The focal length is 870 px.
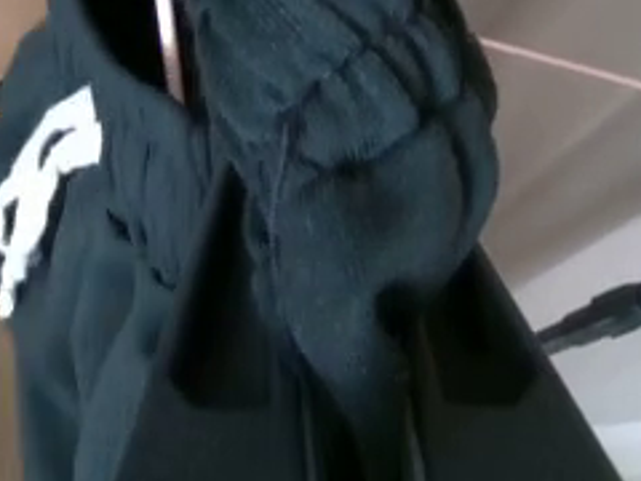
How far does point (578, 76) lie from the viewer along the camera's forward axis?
0.946 metres

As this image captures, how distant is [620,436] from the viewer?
3.956 ft

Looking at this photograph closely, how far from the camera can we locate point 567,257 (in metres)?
1.180

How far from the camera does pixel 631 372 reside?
1.131 metres

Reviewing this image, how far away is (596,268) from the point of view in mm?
1142

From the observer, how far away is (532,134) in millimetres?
1071

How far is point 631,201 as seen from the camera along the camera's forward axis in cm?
101.3
